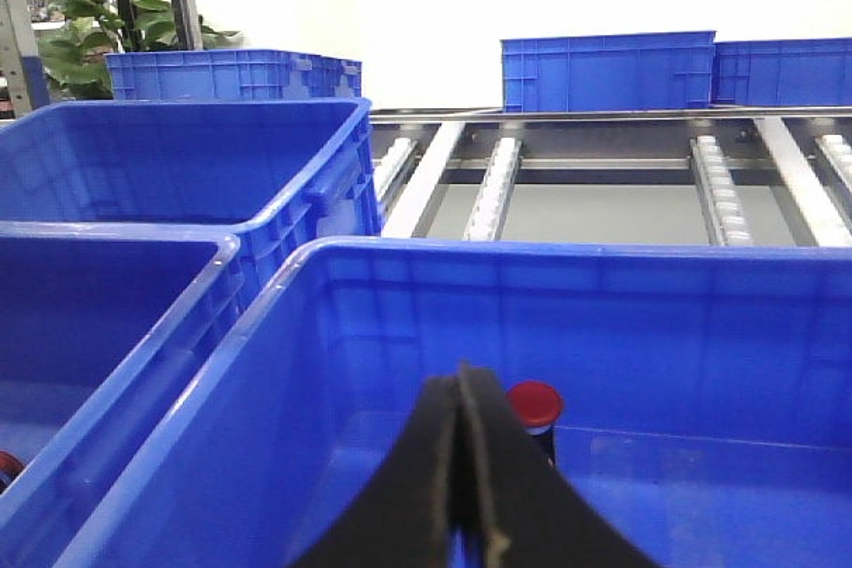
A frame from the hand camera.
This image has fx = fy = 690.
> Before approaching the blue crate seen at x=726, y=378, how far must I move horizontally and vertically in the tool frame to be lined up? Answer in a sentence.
Shift 18.9 centimeters right and 18.6 centimeters down.
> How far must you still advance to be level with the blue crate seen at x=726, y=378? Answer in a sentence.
I'd say 30.7 centimeters.
